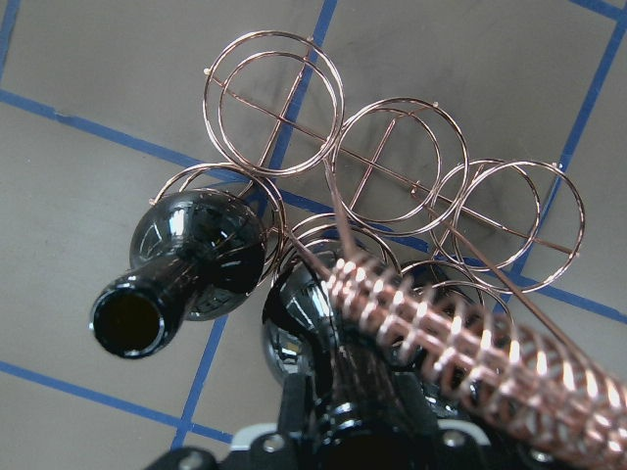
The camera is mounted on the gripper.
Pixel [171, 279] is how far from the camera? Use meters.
Approx. 0.168 meters.
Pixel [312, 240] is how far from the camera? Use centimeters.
Approx. 37.6 centimeters.
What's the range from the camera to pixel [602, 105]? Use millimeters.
Approx. 385 millimeters.
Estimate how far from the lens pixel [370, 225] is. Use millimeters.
Approx. 401 millimeters.
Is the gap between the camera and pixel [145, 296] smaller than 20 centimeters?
Yes.
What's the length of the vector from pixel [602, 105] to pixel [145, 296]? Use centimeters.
Approx. 40.2 centimeters.
